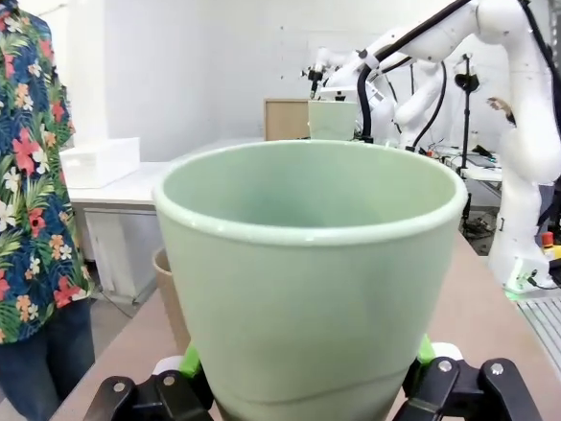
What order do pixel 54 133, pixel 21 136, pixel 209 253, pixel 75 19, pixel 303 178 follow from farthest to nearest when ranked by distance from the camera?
pixel 75 19 → pixel 54 133 → pixel 21 136 → pixel 303 178 → pixel 209 253

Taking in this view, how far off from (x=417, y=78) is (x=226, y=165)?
1.97 meters

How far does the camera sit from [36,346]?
1.778 ft

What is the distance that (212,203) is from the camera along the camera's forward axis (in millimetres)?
105

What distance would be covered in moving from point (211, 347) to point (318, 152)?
2.87 inches

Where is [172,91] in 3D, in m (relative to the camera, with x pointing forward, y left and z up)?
(2.496, 0.833, 0.922)

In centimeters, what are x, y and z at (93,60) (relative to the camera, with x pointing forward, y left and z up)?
(159.8, 102.1, 82.8)

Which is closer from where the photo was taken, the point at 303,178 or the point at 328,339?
the point at 328,339

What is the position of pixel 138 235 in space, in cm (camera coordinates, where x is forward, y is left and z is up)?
(206.1, 89.1, -15.5)

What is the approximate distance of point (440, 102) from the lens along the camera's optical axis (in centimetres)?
163.7

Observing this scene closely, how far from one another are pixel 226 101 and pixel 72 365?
3165 millimetres

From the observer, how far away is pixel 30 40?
50.3 centimetres

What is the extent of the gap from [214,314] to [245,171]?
0.06 metres

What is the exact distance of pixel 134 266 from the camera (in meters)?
2.04

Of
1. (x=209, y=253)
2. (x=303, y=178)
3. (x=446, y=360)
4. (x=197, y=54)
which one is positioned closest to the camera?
(x=209, y=253)

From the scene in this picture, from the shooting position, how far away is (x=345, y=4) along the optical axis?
310.1cm

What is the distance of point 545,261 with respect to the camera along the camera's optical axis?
73.7 centimetres

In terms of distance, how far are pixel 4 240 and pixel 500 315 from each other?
81.3 cm

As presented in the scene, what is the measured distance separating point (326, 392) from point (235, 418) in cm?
3.5

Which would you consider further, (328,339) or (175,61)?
(175,61)

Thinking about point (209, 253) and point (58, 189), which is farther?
point (58, 189)

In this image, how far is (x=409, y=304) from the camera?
65 millimetres

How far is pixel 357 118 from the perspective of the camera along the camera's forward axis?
0.70 m
